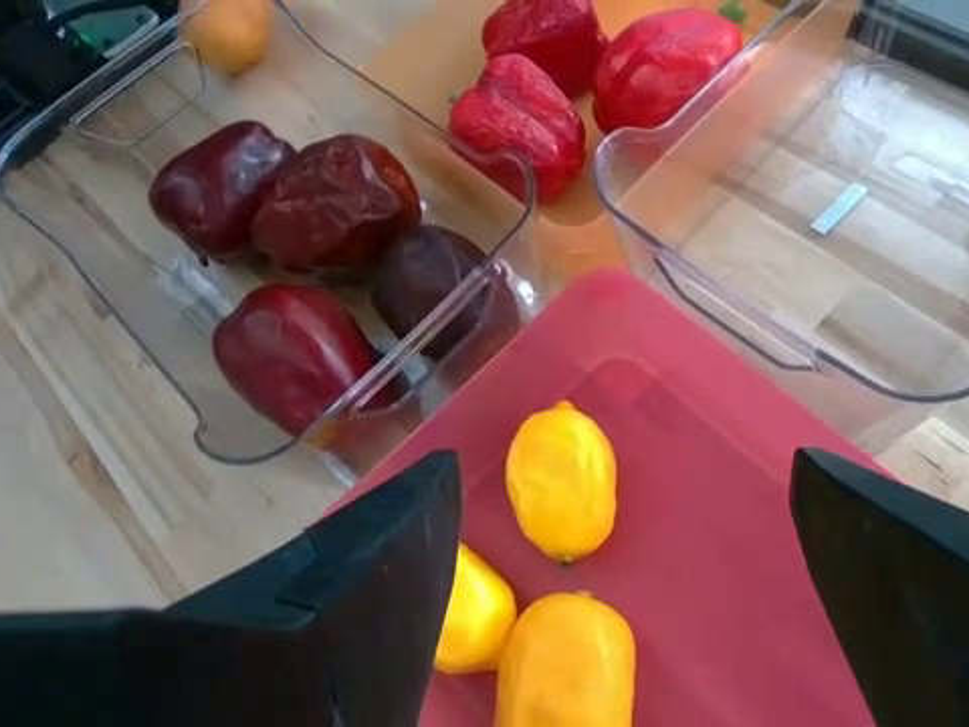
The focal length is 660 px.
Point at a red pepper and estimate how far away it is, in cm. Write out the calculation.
Pixel: (513, 114)
Opposite edges: (476, 87), (582, 164)
Apparent size = √((582 - 476)² + (164 - 87)²) = 131 px
Real size ≈ 7.0 cm
Distance from the camera = focal length · real size / apparent size = 660 · 7.0 / 131 = 35.3 cm
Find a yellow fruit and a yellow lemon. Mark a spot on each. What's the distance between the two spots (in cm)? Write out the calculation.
Yellow fruit: at (562, 455), depth ≈ 27.7 cm
Yellow lemon: at (481, 602), depth ≈ 26.5 cm
Difference in the image plane ≈ 6.7 cm
Depth difference = 27.7 - 26.5 = 1.2 cm
Total distance = √(difference in the image plane² + depth difference²) = √(6.7² + 1.2²) = 6.8 cm
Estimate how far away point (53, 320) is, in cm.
41.7
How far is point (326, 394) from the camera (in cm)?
30.2
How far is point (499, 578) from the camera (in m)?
0.280
